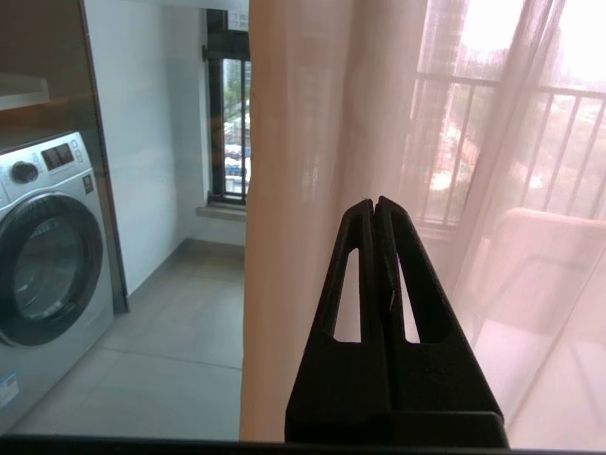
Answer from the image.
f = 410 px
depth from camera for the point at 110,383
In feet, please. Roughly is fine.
5 ft
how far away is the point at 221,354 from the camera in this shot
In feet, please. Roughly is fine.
5 ft
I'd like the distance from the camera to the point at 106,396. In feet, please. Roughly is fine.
5 ft
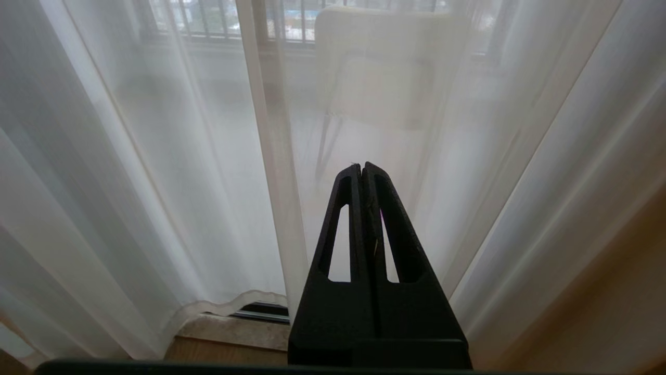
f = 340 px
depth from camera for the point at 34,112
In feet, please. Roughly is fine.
2 ft
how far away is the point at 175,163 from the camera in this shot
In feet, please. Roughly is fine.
2 ft
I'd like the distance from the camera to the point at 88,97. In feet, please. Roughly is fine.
2 ft
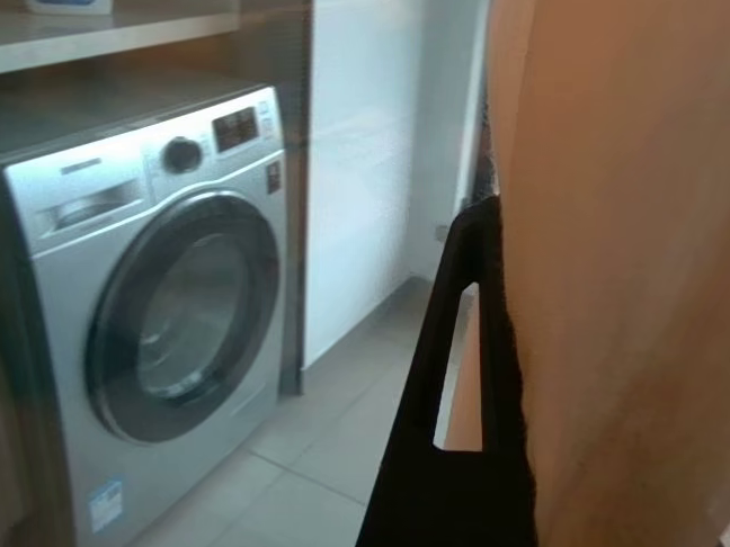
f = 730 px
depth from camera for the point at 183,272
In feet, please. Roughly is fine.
4 ft
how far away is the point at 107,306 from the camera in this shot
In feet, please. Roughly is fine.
4 ft
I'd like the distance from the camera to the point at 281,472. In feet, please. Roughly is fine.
5 ft
